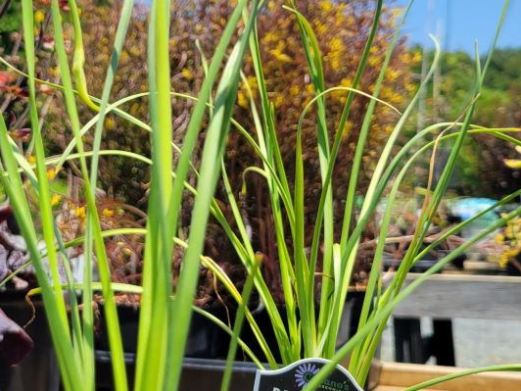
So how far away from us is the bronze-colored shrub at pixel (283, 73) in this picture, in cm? It's 165.2cm away.
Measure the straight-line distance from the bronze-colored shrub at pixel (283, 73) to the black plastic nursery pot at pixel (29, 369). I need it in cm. About 59.6cm, straight-line.
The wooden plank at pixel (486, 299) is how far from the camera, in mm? 1723mm, roughly.
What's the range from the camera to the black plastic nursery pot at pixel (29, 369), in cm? Close to 128.2cm.
